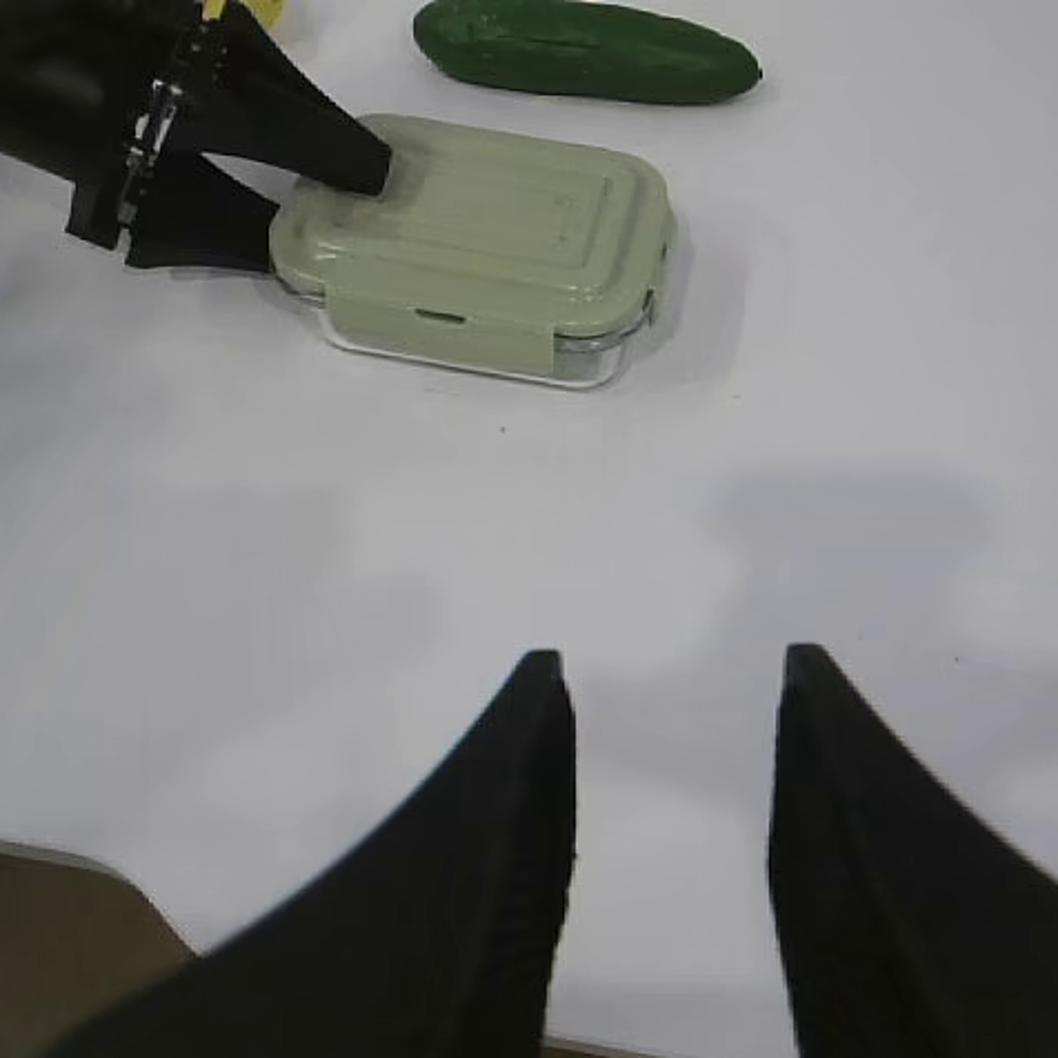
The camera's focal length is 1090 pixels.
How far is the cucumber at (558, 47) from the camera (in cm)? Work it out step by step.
Actual span ≈ 17.3 cm
Endpoints: (413, 34), (756, 65)
Span in the image = sqrt((756 - 413)^2 + (65 - 34)^2) = 344 px
Depth = focal length * actual span / span in the image = 1090 * 17.3 / 344 = 54.8 cm
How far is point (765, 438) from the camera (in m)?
0.440
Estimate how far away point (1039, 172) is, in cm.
55.1
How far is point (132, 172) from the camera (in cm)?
37.0
